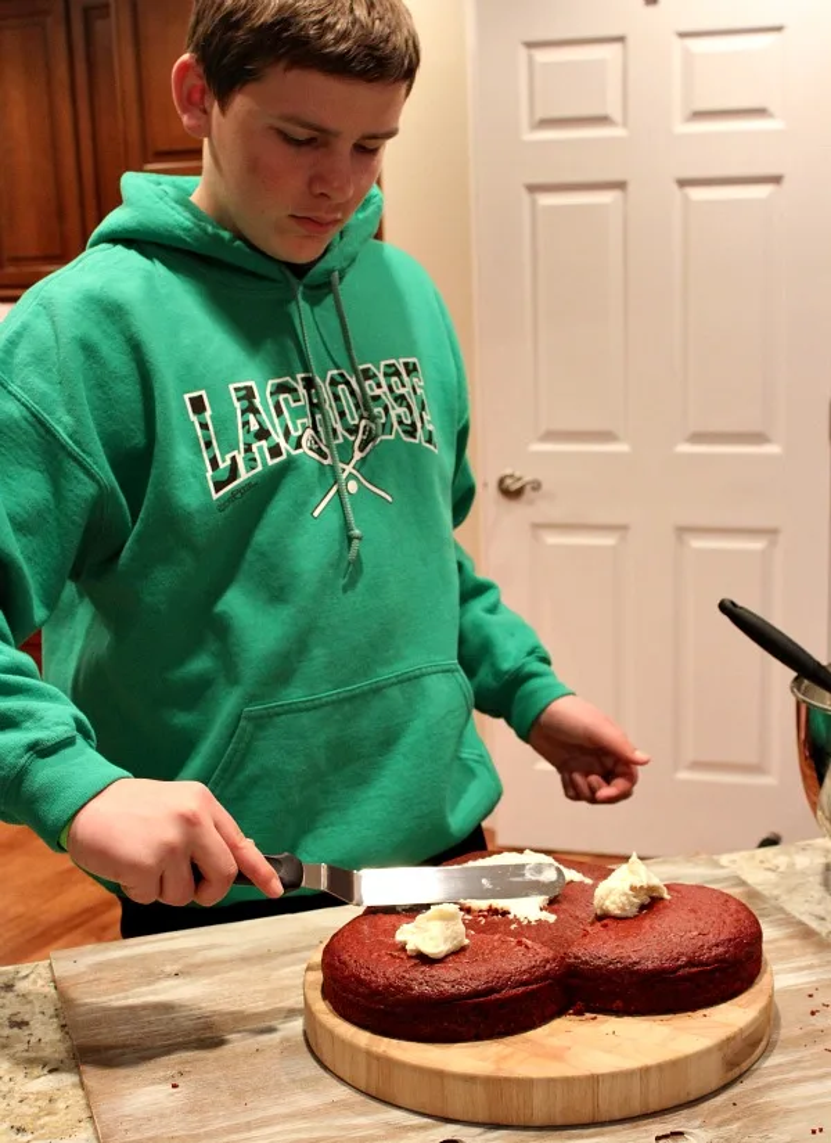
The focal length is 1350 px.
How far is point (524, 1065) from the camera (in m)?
0.92
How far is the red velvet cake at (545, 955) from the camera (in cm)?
97.5
